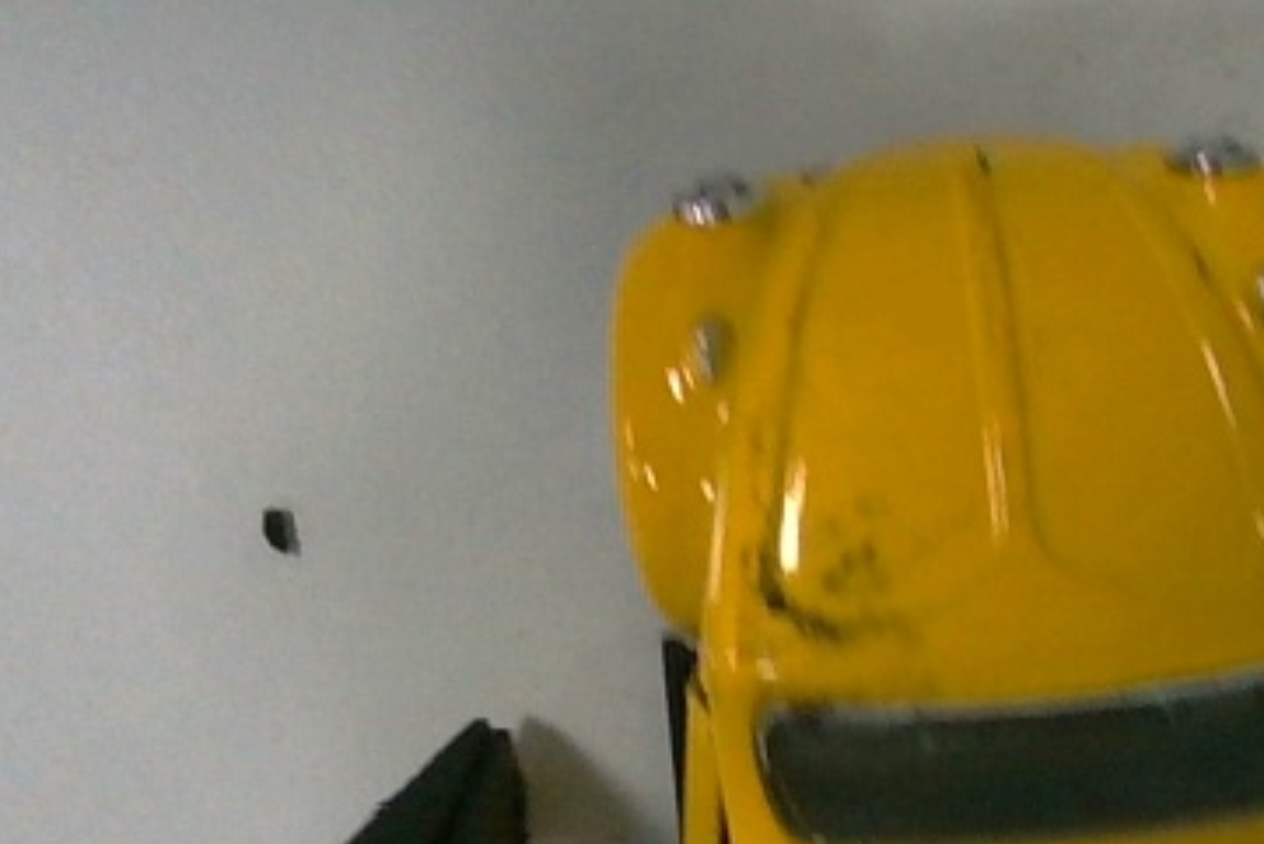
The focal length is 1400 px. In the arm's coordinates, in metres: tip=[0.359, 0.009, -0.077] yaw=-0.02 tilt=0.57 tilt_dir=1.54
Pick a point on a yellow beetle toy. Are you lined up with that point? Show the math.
Yellow beetle toy: at (1031, 695)
Spot straight below the gripper: (909, 742)
Gap right in the picture ≈ 0.005 m
Gap up in the picture ≈ 0.007 m
Picture right, in the arm's axes = (cos(yaw), sin(yaw)) = (cos(-0.02), sin(-0.02)) = (1.000, -0.020)
Picture up, in the arm's axes = (-sin(yaw), cos(yaw)) = (0.020, 1.000)
Move = gap right * picture right + gap up * picture up = 0.005 * (1.000, -0.020) + 0.007 * (0.020, 1.000) = (0.005, 0.007) m
Target = tip + move = (0.359, 0.009) + (0.005, 0.007) = (0.364, 0.016) m
Length of the move = sqrt(0.005^2 + 0.007^2) = 0.009 m
Lined up (within 0.02 m)? 0.009 < 0.02, so yes
